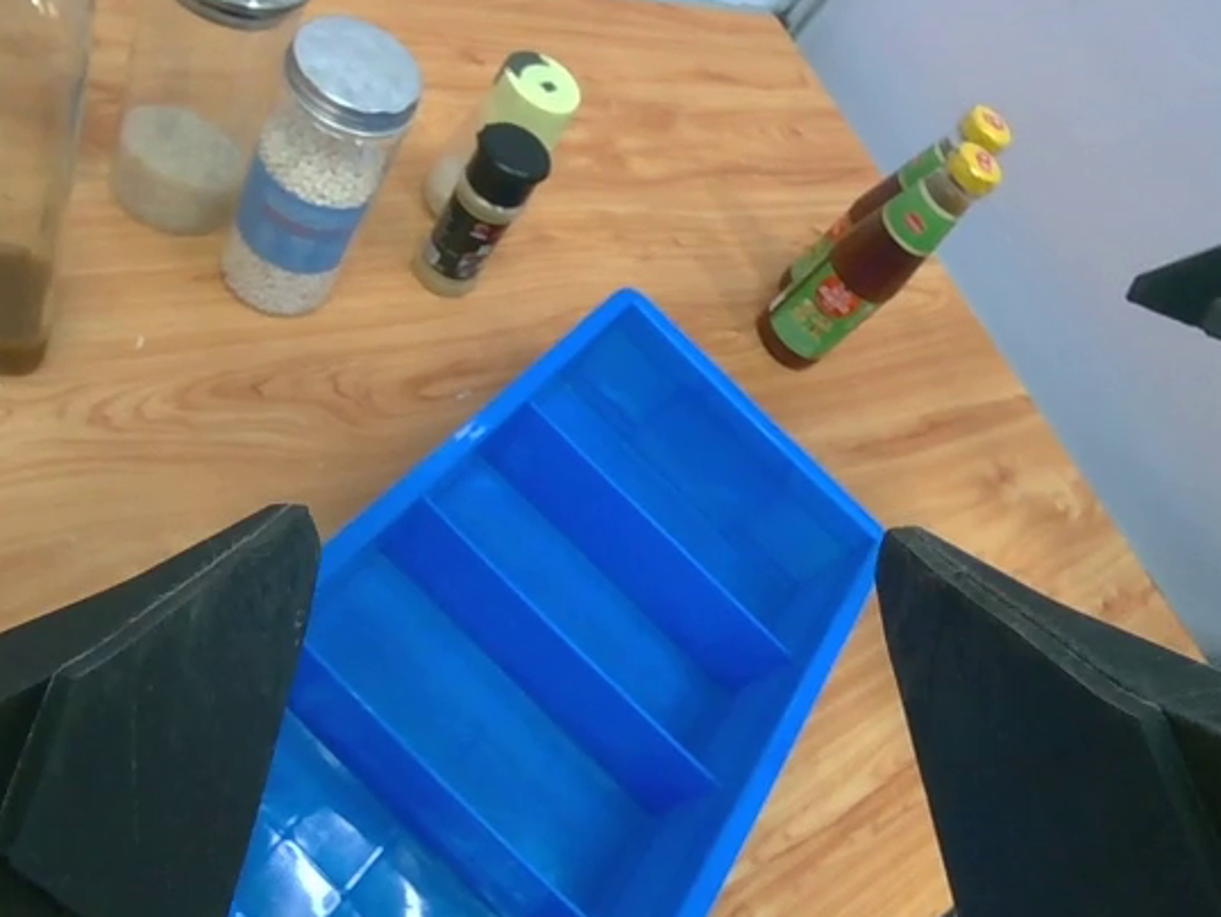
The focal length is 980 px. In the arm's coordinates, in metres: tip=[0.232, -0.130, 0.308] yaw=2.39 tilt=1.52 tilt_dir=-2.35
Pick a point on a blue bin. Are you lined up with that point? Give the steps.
Blue bin: pixel (593, 591)
Going straight down, the gripper lands at: (225, 874)
Gap right in the picture ≈ 0.152 m
Gap up in the picture ≈ 0.153 m
Picture right, in the arm's axes = (cos(yaw), sin(yaw)) = (cos(2.39), sin(2.39)) = (-0.731, 0.683)
Picture up, in the arm's axes = (-sin(yaw), cos(yaw)) = (-0.683, -0.731)
Move = gap right × picture right + gap up × picture up = 0.152 × (-0.731, 0.683) + 0.153 × (-0.683, -0.731) = (-0.216, -0.008) m
New position = tip + move = (0.232, -0.130) + (-0.216, -0.008) = (0.016, -0.138) m
Length of the move = √((-0.216)² + (-0.008)²) = 0.216 m
Lined up (within 0.02 m)? 0.216 ≥ 0.02, so no
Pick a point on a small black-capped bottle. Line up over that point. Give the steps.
Small black-capped bottle: pixel (507, 171)
Going straight down, the gripper lands at: (225, 874)
Gap right in the picture ≈ 0.046 m
Gap up in the picture ≈ 0.314 m
Picture right, in the arm's axes = (cos(yaw), sin(yaw)) = (cos(2.39), sin(2.39)) = (-0.731, 0.683)
Picture up, in the arm's axes = (-sin(yaw), cos(yaw)) = (-0.683, -0.731)
Move = gap right × picture right + gap up × picture up = 0.046 × (-0.731, 0.683) + 0.314 × (-0.683, -0.731) = (-0.248, -0.198) m
New position = tip + move = (0.232, -0.130) + (-0.248, -0.198) = (-0.016, -0.328) m
Length of the move = √((-0.248)² + (-0.198)²) = 0.317 m
Lined up before the move (within 0.02 m)? 0.317 ≥ 0.02, so no
